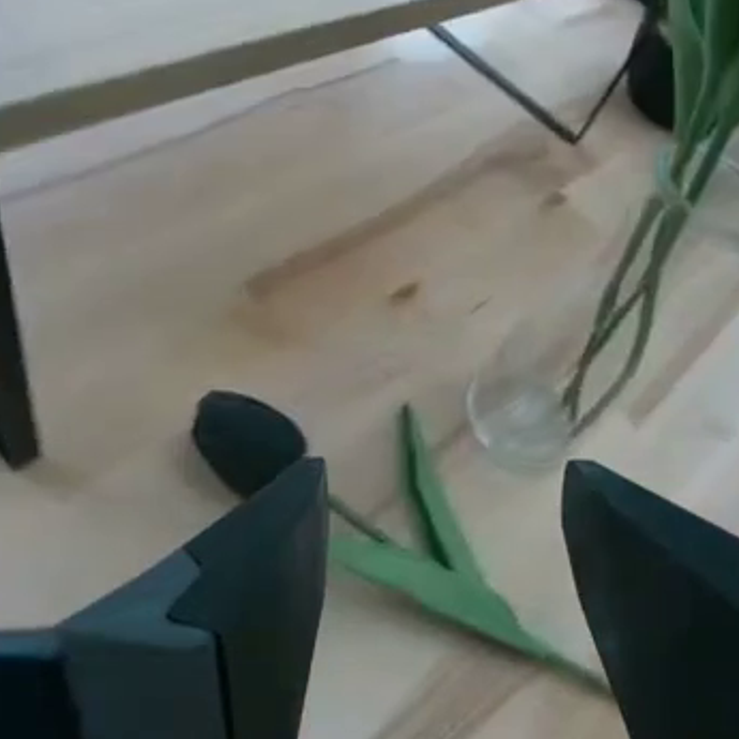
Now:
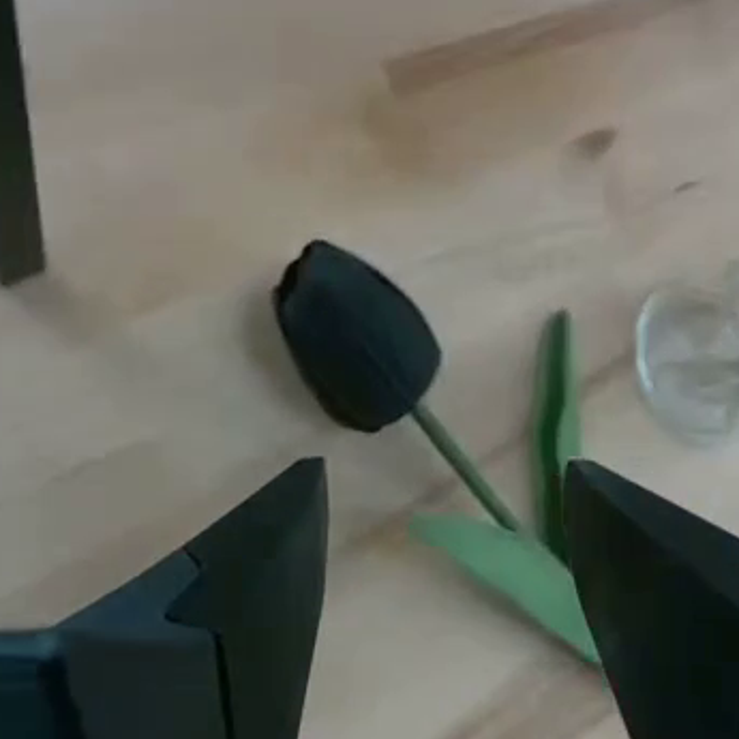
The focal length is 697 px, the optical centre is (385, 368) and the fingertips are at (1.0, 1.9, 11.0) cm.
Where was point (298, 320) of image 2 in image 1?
[208, 440]
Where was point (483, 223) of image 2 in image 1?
[334, 361]
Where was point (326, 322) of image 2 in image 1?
[221, 431]
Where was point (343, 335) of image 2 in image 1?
[234, 436]
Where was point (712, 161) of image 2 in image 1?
[495, 284]
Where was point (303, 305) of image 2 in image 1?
[208, 429]
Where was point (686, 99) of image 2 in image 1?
[466, 251]
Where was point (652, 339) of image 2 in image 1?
[480, 406]
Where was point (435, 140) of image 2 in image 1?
[287, 320]
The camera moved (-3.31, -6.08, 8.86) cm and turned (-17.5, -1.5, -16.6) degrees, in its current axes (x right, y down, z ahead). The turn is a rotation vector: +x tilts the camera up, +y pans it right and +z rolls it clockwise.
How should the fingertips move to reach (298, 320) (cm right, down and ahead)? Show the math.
In image 1: (208, 440)
Lens distortion: small
With the camera's turn undone = (208, 440) rotated by (17.5, 1.5, 16.6) degrees = (241, 175)
Disparity in y = 175 - 320 = -145 px
Pixels from centre = 175 - 368 = -193 px
Depth = (focal length * move down - pixels from centre * move ahead) / disparity = (697 * (-6.08) - (-193) * 8.86) / (-145) = (-4237.76 - (-1709.98)) / (-145) = -2527.78 / (-145) = 17.4 cm
Right of the camera = (x - centre x) * depth / focal length = (298 - 385) * 17.4 / 697 = -2.2 cm
Down from the camera = (y - centre y) * depth / focal length = (320 - 368) * 17.4 / 697 = -1.2 cm
From the fingertips = (right, down, depth) - fingertips = (-2.2, -1.2, 17.4) - (1.0, 1.9, 11.0) = (-3.2, -3.1, 6.4) cm
Would the fingertips close on that exact spot? no
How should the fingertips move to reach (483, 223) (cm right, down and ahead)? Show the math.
In image 1: (334, 361)
Lens distortion: small
With the camera's turn undone = (334, 361) rotated by (17.5, 1.5, 16.6) degrees = (386, 131)
Disparity in x = 386 - 483 = -97 px
Pixels from centre = 386 - 385 = 1 px
Depth = (focal length * move right - pixels from centre * move ahead) / disparity = (697 * (-3.31) - 1 * 8.86) / (-97) = (-2307.07 - 8.86) / (-97) = -2315.93 / (-97) = 23.9 cm
Right of the camera = (x - centre x) * depth / focal length = (483 - 385) * 23.9 / 697 = 3.4 cm
Down from the camera = (y - centre y) * depth / focal length = (223 - 368) * 23.9 / 697 = -5.0 cm
From the fingertips = (right, down, depth) - fingertips = (3.4, -5.0, 23.9) - (1.0, 1.9, 11.0) = (2.4, -6.9, 12.9) cm
Would the fingertips close on that exact spot? no
